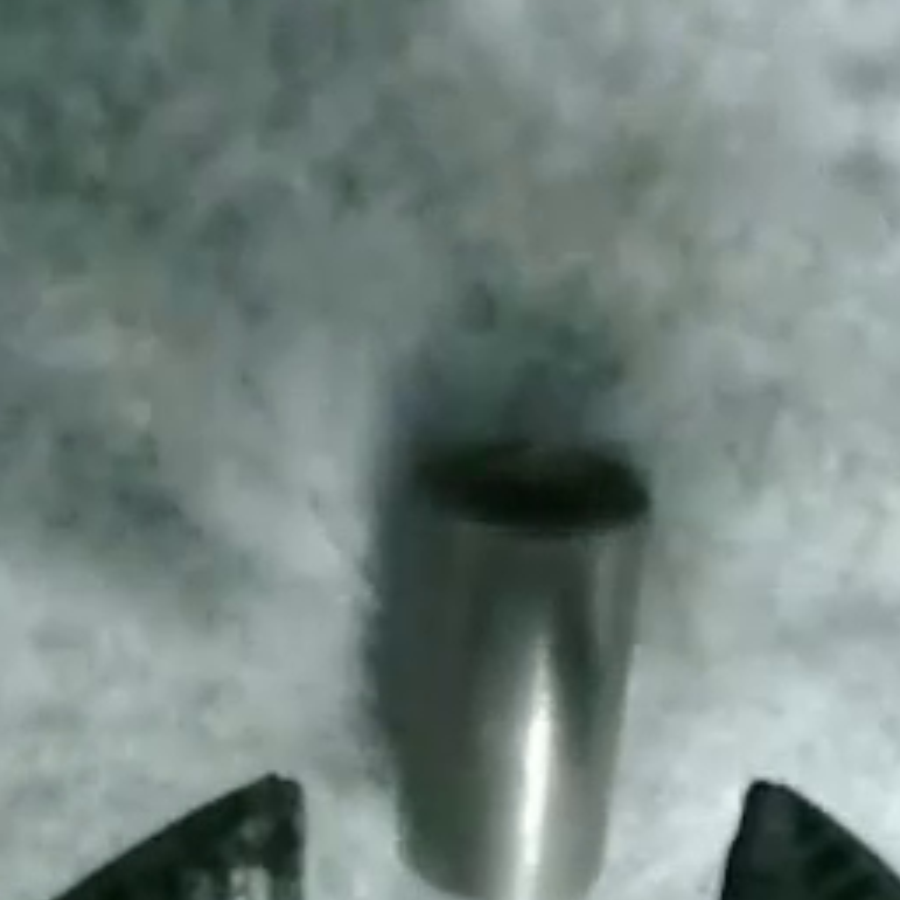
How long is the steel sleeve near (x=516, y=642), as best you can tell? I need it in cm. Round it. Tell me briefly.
4 cm, roughly.
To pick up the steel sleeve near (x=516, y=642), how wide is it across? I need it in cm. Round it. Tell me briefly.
Best guess: 2 cm.
